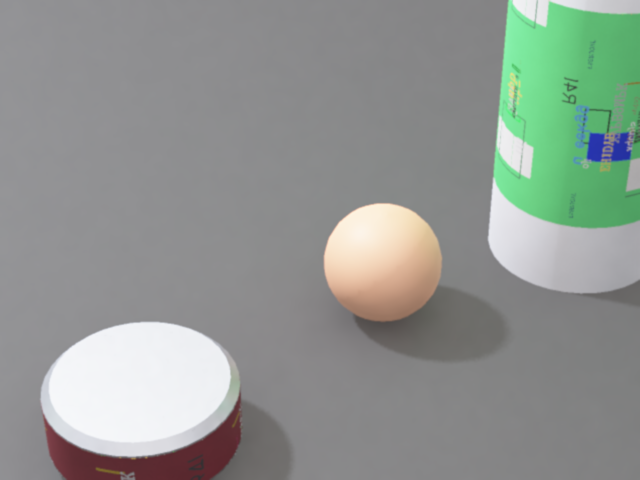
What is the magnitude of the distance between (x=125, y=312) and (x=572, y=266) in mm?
223

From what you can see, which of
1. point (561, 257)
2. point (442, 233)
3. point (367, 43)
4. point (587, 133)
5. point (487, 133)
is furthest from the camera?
point (367, 43)

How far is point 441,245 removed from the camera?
28.93 inches

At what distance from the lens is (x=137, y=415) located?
0.578 metres

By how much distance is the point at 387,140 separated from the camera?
82.0 centimetres

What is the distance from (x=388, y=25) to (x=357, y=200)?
21.2 cm

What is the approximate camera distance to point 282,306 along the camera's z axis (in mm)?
693

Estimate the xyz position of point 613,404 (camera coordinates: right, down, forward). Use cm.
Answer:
(13.4, 7.5, 63.5)

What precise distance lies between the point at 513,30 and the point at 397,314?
144 mm

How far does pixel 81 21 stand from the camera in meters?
0.945

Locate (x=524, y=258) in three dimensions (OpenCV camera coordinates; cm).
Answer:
(10.3, 0.9, 70.4)

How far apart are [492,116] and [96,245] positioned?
0.848 feet

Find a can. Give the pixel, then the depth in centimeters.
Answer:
(143, 405), 58.3 centimeters

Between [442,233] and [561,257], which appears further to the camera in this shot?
[442,233]

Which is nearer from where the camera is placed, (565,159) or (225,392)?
(225,392)

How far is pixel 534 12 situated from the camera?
63.1 centimetres

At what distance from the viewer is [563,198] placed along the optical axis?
0.672 metres

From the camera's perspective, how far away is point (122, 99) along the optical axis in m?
0.859
